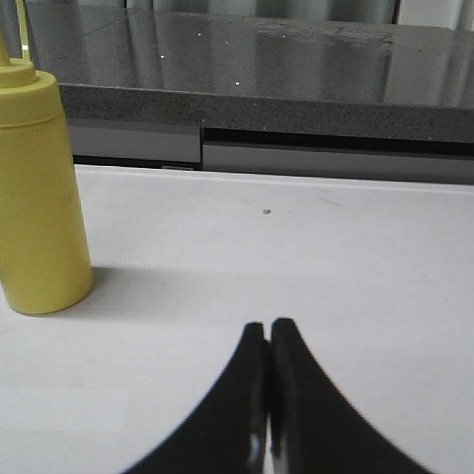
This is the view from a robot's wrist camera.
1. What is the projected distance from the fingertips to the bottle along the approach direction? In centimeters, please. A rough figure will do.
approx. 19 cm
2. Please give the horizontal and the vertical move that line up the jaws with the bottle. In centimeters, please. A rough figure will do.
left by 15 cm, up by 3 cm
